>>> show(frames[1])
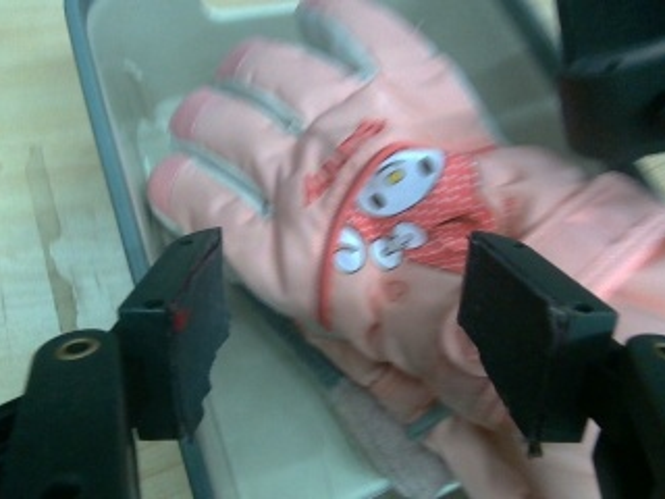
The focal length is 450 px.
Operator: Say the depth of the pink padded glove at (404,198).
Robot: 12.8 centimetres
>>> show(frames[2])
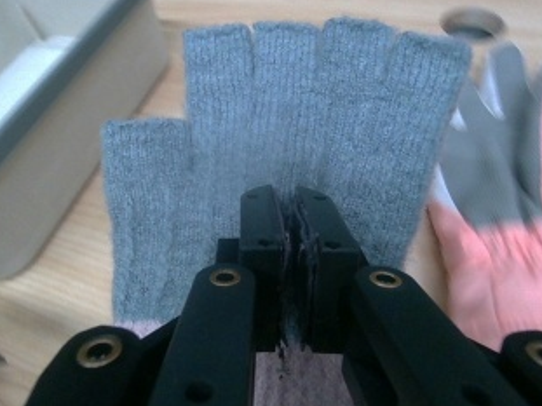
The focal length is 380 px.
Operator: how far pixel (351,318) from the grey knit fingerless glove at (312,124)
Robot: 6.5 centimetres
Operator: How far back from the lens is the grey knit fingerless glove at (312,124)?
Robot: 12.0 centimetres
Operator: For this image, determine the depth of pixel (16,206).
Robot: 21.9 centimetres
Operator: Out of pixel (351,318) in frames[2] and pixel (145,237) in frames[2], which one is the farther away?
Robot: Pixel (145,237) in frames[2]
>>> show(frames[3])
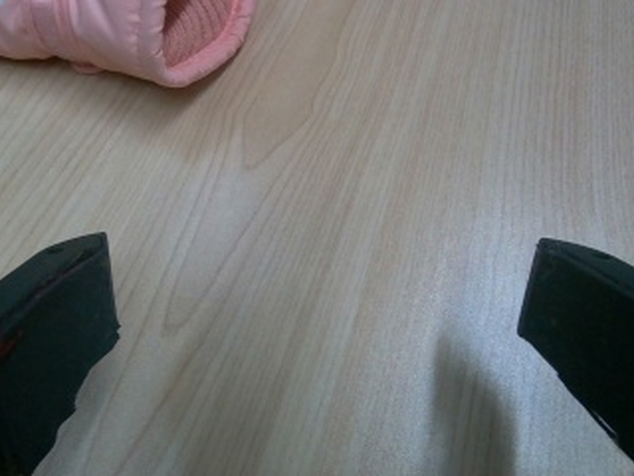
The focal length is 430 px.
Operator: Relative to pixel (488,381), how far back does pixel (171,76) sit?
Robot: 3.1 centimetres
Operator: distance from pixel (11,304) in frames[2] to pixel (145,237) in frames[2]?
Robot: 17.9 centimetres
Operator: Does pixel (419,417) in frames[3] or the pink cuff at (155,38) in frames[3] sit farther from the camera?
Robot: The pink cuff at (155,38) in frames[3]
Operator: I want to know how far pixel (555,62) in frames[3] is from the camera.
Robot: 17.0 centimetres
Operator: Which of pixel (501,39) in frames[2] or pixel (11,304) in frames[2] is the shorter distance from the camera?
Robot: Pixel (11,304) in frames[2]
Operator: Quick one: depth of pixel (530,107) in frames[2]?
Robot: 22.6 centimetres
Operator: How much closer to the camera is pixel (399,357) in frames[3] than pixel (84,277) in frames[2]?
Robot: 12.9 centimetres
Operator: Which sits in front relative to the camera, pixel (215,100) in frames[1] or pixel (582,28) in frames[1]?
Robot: Pixel (582,28) in frames[1]
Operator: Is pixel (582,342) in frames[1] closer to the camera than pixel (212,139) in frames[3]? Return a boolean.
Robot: True
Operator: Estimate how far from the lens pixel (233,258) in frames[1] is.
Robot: 13.5 centimetres
